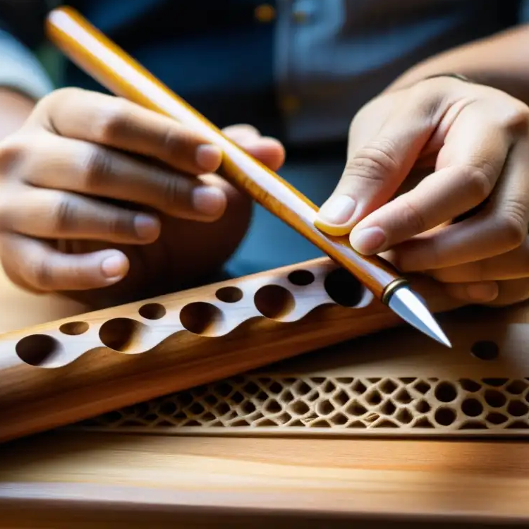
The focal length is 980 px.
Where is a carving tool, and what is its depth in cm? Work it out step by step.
Location: (234, 163)
Opposite edges: (49, 13), (448, 339)
Size in the image = √((448 − 49)² + (339 − 13)²) = 515 px
Real size ≈ 20.0 cm
Depth = focal length × real size / size in the image = 980 × 20.0 / 515 = 38.1 cm
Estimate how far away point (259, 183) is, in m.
0.373
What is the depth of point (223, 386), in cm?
36.5
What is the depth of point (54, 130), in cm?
39.9
